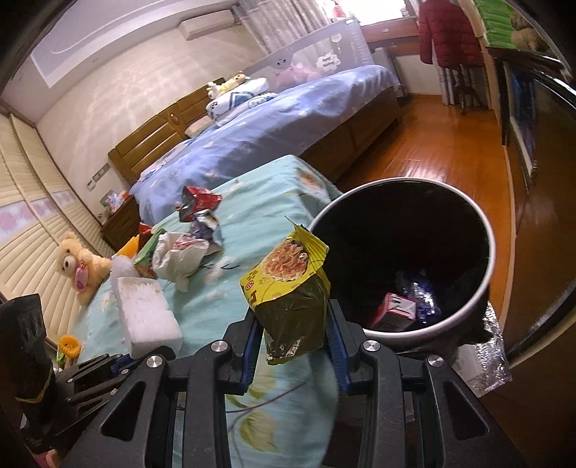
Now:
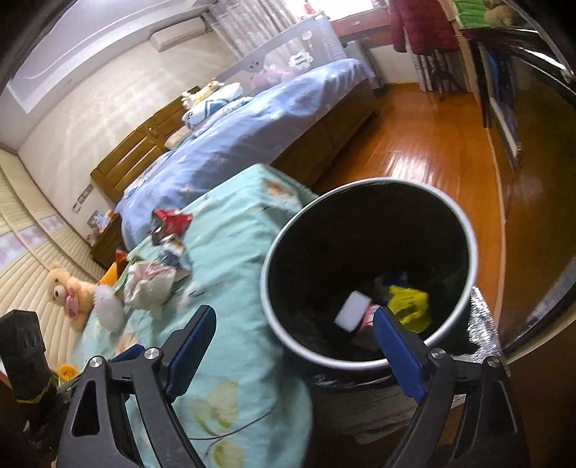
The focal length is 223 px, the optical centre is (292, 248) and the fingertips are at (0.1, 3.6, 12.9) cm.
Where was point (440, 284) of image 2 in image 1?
[456, 282]
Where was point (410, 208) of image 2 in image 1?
[437, 208]
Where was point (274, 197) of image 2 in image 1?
[307, 186]
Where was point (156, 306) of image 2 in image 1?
[182, 278]
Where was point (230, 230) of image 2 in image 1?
[266, 211]
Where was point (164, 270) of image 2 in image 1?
[197, 242]
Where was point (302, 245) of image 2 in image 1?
[335, 231]
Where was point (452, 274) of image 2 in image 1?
[469, 274]
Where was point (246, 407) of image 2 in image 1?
[282, 376]
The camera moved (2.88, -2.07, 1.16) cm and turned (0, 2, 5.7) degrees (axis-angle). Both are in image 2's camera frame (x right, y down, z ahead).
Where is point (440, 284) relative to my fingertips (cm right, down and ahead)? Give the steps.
Same point in image 1: (456, 282)
Lens distortion: too large to triangulate
Estimated depth ≈ 18.8 cm
Right of the camera ≈ 15.1 cm
Down from the camera ≈ 3.7 cm
Offset = (right, down, depth) - fingertips = (15.1, 3.7, 18.8) - (0.1, 3.6, 12.9) = (15.0, 0.1, 5.9) cm
Between the fingers? no
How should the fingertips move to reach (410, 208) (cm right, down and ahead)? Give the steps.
Same point in image 1: (437, 208)
Lens distortion: too large to triangulate
Estimated depth ≈ 21.1 cm
Right of the camera ≈ 12.6 cm
Down from the camera ≈ -4.2 cm
Offset = (right, down, depth) - fingertips = (12.6, -4.2, 21.1) - (0.1, 3.6, 12.9) = (12.5, -7.8, 8.2) cm
Between the fingers? no
